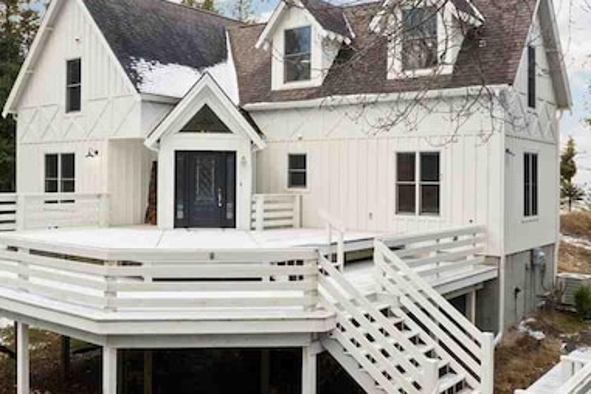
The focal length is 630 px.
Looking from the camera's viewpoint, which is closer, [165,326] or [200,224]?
[165,326]

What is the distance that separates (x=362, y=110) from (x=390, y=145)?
37.4 inches

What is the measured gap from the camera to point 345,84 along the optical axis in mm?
14269

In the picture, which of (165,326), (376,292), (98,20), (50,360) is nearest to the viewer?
(165,326)

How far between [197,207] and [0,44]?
18.2 meters

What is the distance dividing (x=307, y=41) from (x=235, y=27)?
507 centimetres

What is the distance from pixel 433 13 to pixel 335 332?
3695 millimetres

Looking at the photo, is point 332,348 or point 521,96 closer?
point 332,348

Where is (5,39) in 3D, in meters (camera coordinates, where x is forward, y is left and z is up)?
(27.13, 12.92, 7.02)

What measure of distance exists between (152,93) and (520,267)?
9.13m

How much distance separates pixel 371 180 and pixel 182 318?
7.53 m

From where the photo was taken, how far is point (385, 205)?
1364cm

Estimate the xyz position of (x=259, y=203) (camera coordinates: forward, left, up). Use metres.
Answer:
(14.06, 0.82, -0.16)

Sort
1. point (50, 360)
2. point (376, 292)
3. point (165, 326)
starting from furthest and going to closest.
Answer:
point (50, 360)
point (376, 292)
point (165, 326)

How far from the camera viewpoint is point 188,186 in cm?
1421

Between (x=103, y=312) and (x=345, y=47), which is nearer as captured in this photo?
(x=103, y=312)

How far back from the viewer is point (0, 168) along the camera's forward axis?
22.9 m

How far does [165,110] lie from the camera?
1503cm

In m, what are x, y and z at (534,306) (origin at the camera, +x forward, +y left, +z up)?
(14.92, -5.50, -2.54)

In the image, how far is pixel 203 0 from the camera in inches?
1446

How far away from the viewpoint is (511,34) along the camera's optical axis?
13.0 meters

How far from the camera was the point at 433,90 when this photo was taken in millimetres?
12904

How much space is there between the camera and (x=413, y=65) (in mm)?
13489
